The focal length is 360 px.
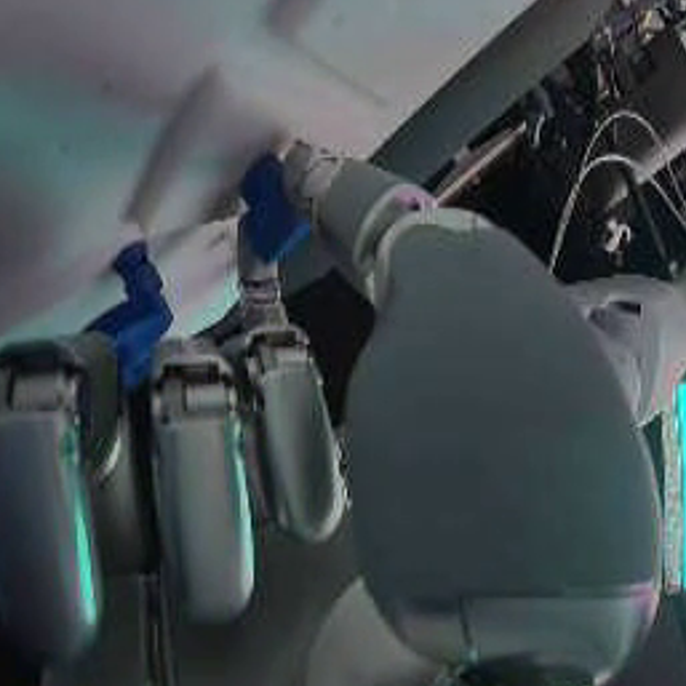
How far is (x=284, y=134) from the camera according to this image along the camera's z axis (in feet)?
0.406

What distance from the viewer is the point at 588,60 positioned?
522mm

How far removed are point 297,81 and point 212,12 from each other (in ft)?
0.144

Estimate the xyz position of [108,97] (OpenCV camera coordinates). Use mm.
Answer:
(-51, -41, 60)

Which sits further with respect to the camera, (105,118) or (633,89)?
(633,89)

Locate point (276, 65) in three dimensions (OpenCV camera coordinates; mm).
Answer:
(-19, -63, 89)

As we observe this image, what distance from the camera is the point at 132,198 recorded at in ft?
0.313

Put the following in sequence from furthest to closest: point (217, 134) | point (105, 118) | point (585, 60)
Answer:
point (585, 60) > point (217, 134) > point (105, 118)

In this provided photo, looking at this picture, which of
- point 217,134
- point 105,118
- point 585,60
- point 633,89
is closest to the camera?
point 105,118

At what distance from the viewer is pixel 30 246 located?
75 millimetres

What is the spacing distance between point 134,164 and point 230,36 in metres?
0.038

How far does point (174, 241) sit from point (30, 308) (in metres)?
0.064

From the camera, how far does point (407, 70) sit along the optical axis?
0.139 meters

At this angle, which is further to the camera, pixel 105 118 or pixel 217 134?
pixel 217 134

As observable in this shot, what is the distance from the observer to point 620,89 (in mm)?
872

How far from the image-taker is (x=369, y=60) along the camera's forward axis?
112mm

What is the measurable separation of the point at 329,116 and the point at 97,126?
0.092m

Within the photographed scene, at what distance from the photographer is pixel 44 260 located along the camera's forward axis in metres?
0.084

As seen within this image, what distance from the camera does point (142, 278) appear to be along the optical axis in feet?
0.390

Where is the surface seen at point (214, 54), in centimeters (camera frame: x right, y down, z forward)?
(-3.1, -5.5, 7.2)

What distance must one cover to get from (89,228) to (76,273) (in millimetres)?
21

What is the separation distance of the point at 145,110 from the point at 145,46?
0.055 feet

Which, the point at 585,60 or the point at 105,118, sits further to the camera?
the point at 585,60
